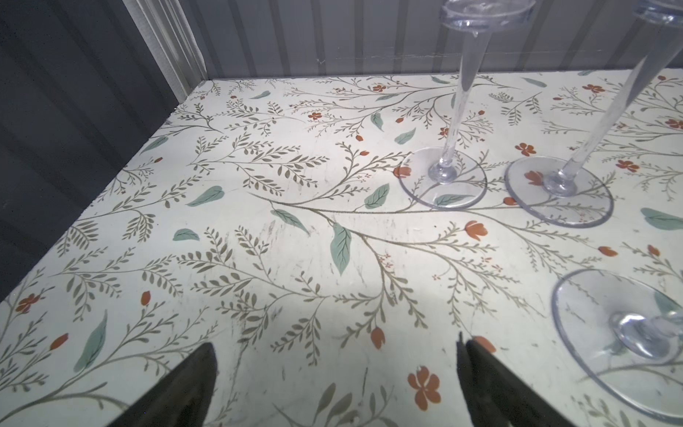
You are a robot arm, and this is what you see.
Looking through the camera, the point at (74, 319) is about 15.9 cm away.
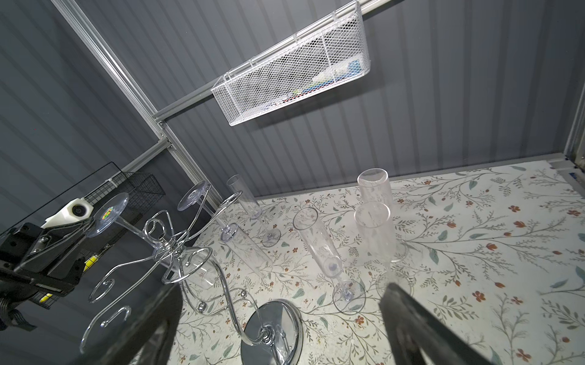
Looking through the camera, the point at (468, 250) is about 41.6 cm away.
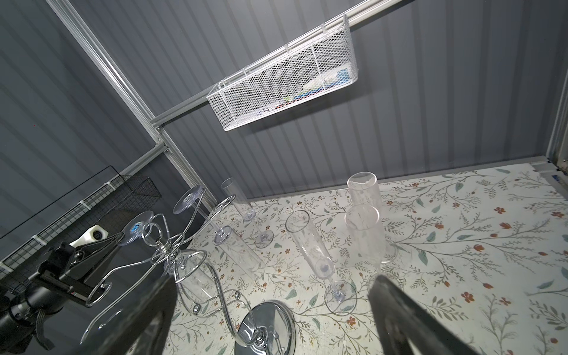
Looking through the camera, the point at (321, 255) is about 36.1 cm away.
